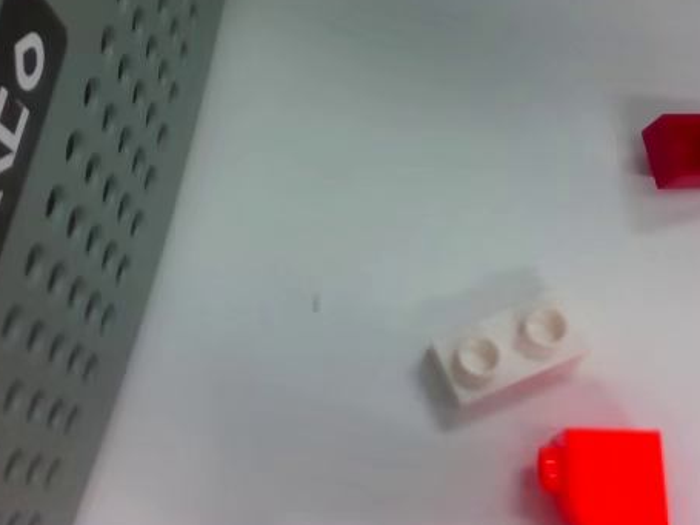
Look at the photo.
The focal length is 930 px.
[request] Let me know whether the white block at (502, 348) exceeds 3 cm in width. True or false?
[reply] False
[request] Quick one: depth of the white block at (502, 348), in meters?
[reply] 0.20
